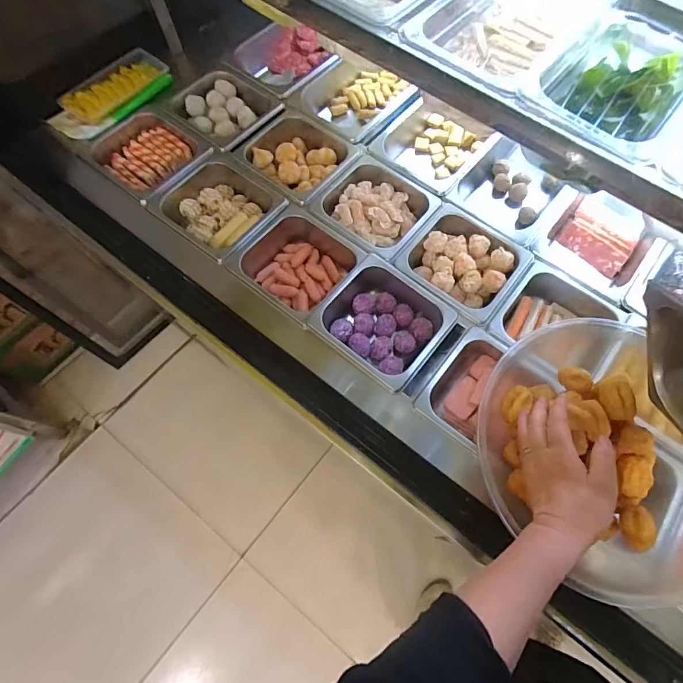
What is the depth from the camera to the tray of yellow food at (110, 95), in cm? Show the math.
Opposite edges: (58, 131), (163, 63)
Physical span parallel to the image plane ≈ 22.7 cm
Span in pixels = √((163 - 58)² + (131 - 63)²) = 125 px
Focal length ≈ 420 px
Distance from the camera = focal length × physical span / span in pixels = 420 × 22.7 / 125 = 76.3 cm
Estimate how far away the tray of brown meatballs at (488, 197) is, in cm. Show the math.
Opposite edges: (482, 147), (566, 208)
Physical span parallel to the image plane ≈ 19.4 cm
Span in pixels = √((566 - 482)² + (208 - 147)²) = 104 px
Distance from the camera = focal length × physical span / span in pixels = 420 × 19.4 / 104 = 78.3 cm
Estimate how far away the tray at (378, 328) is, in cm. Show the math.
Opposite edges: (342, 288), (429, 358)
Physical span parallel to the image plane ≈ 17.3 cm
Span in pixels = √((429 - 342)² + (358 - 288)²) = 112 px
Distance from the camera = focal length × physical span / span in pixels = 420 × 17.3 / 112 = 64.9 cm
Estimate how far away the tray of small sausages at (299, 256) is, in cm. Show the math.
Opposite edges: (264, 233), (331, 293)
Physical span parallel to the image plane ≈ 14.5 cm
Span in pixels = √((331 - 264)² + (293 - 233)²) = 90 px
Distance from the camera = focal length × physical span / span in pixels = 420 × 14.5 / 90 = 67.7 cm
